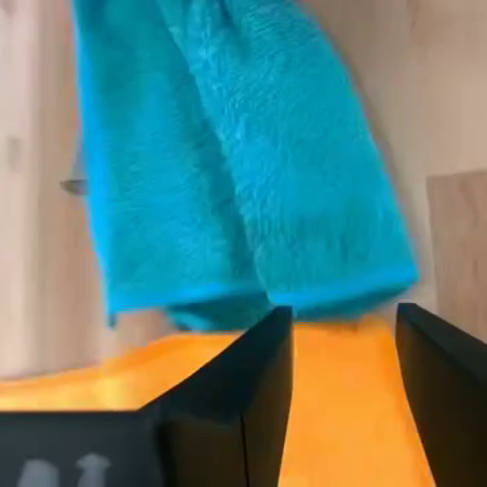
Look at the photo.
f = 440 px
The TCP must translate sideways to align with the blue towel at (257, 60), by 2.6 cm left.
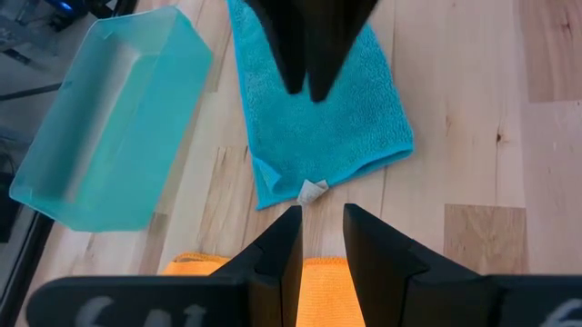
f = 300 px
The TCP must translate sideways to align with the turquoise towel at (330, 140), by 2.3 cm right.
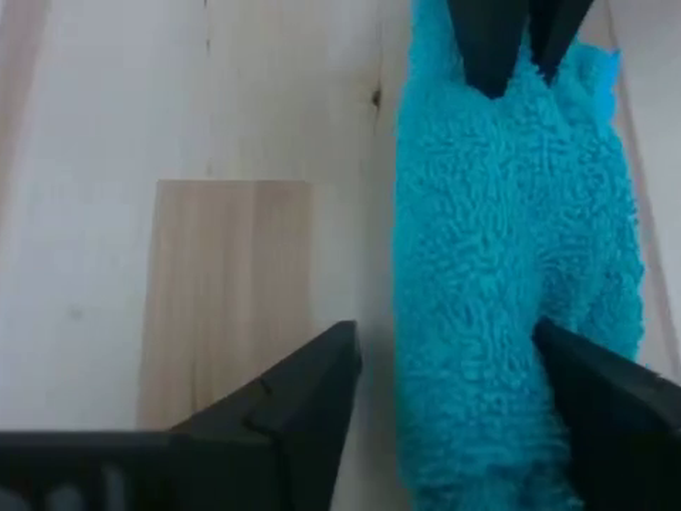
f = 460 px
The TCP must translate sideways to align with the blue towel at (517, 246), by 1.5 cm right.
